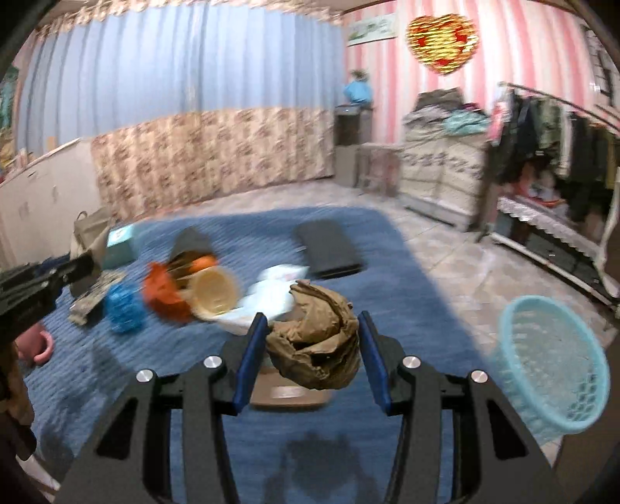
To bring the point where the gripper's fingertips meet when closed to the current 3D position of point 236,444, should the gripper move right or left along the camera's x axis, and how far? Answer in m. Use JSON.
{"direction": "left", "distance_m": 0.062}

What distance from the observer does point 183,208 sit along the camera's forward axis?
7.220ft

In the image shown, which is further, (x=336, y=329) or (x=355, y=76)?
(x=355, y=76)

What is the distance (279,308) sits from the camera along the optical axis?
0.862 feet

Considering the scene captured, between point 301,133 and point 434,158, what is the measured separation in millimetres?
1627

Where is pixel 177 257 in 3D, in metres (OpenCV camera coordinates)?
(-0.193, 0.004, 0.307)

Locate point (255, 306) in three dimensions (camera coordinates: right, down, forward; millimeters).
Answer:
(-65, 60, 268)

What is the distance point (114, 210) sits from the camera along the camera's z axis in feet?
5.675

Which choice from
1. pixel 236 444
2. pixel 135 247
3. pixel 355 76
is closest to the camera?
pixel 236 444

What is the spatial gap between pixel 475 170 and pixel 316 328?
2016 mm

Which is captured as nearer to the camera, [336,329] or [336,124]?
[336,329]

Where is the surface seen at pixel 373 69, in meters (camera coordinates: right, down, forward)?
(0.772, -2.292, 2.238)

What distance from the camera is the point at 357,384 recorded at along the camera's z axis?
0.194 m

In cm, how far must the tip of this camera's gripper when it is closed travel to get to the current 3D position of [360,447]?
12.3

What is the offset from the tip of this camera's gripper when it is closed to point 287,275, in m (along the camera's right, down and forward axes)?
(-0.032, -0.009, 0.182)

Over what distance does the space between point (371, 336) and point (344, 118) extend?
9.958 feet

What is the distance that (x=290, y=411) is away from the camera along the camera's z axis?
0.566 feet

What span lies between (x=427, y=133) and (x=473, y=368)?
2.052m

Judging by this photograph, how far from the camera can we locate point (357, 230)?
45.4 centimetres

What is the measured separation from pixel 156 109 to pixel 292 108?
153.9 cm

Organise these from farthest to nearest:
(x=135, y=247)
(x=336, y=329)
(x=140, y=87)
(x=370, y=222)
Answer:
(x=140, y=87)
(x=370, y=222)
(x=135, y=247)
(x=336, y=329)

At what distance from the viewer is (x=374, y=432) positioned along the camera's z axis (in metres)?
0.151

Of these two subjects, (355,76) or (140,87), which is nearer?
(140,87)

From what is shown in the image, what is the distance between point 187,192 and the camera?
2176mm

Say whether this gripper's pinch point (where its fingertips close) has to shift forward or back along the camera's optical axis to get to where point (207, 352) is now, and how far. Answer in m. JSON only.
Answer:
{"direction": "forward", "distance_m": 0.091}

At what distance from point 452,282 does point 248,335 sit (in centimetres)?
133.3

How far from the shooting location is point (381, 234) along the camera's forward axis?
1.462 feet
